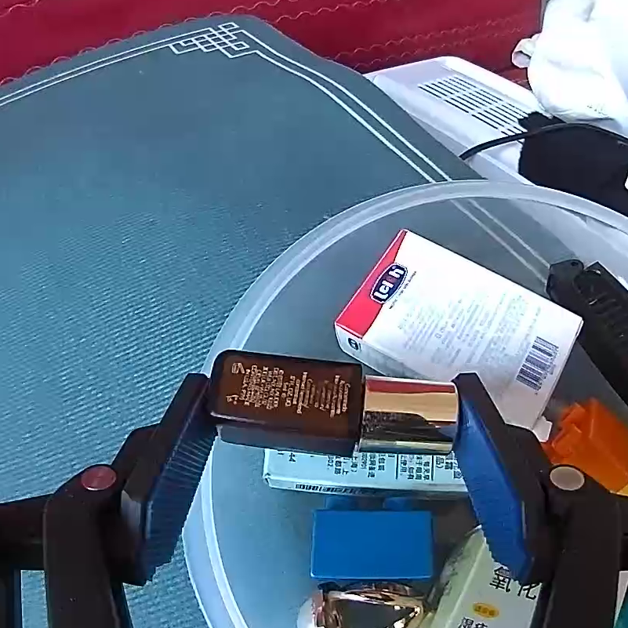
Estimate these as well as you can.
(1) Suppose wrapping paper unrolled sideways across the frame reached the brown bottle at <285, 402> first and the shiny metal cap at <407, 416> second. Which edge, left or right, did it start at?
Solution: left
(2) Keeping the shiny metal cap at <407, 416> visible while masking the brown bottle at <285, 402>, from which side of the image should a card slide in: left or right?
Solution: left
